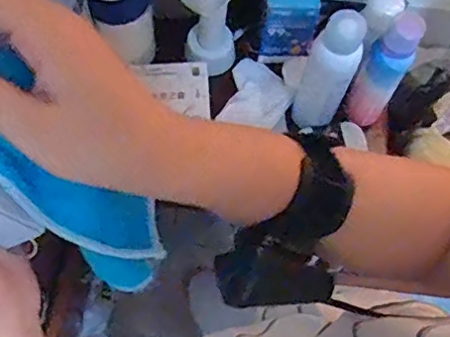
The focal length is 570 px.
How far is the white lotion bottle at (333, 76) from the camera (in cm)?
59.0
